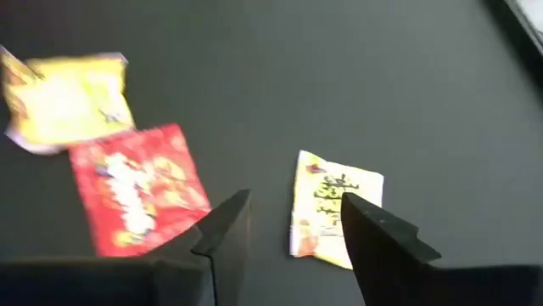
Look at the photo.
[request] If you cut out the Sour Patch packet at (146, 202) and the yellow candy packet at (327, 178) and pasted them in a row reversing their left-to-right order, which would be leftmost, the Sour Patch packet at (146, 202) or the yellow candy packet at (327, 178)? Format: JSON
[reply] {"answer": "the yellow candy packet"}
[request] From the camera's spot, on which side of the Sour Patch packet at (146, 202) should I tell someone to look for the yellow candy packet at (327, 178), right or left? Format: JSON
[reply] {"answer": "right"}
